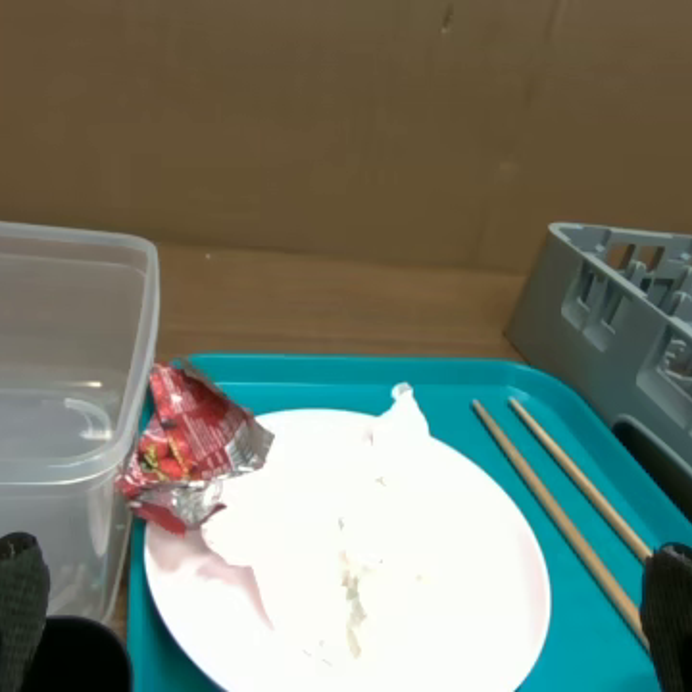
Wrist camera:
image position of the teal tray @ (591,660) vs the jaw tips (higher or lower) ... lower
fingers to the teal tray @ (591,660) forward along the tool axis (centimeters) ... 11.8
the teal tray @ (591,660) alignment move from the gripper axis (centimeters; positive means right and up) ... (11.0, -17.7)
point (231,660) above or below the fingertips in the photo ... below
